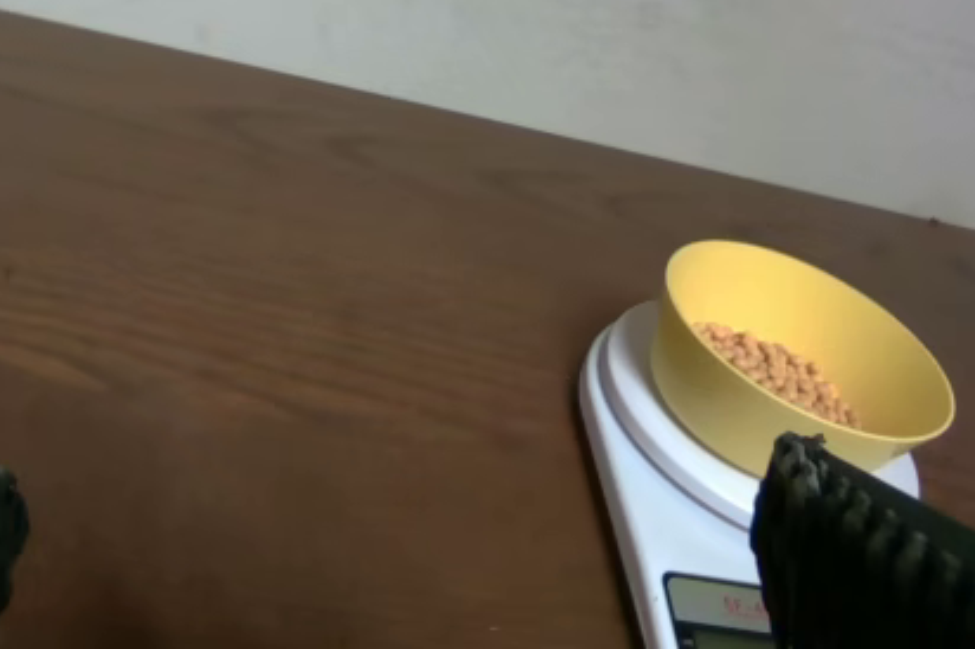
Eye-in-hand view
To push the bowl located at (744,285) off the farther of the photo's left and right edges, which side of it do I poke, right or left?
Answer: right
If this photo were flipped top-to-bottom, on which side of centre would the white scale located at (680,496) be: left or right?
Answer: right
